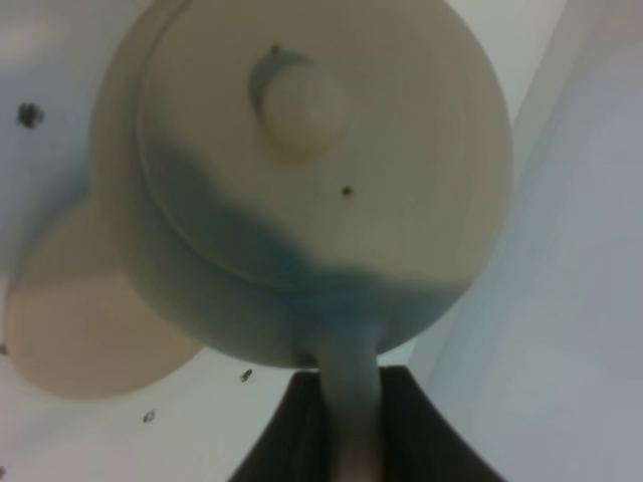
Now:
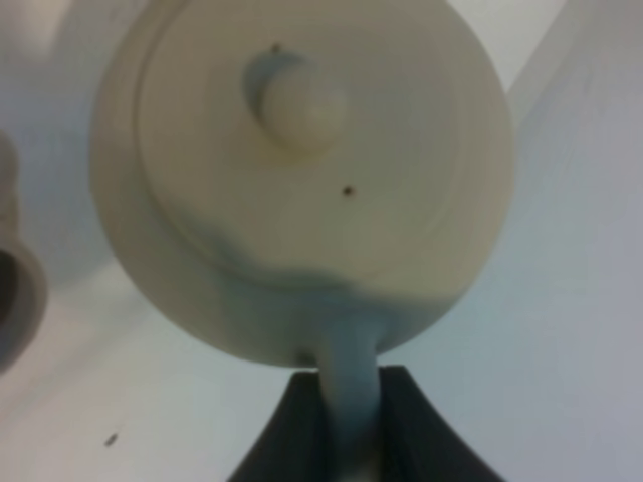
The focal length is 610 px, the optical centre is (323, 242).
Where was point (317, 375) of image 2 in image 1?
on the gripper
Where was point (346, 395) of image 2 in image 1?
moved
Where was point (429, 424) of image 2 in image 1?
on the gripper
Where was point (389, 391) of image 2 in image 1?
on the gripper
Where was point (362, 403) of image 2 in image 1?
moved
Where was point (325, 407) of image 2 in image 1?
on the gripper
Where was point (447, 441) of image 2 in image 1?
on the gripper
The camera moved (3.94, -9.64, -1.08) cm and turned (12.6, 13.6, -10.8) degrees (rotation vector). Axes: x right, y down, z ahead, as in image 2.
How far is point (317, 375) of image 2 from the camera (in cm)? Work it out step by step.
In image 1: it moves with the camera, so can't triangulate
Depth by eye: about 11.1 cm
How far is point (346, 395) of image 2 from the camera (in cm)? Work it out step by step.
In image 1: it moved, so can't triangulate
Depth by eye: about 10.1 cm
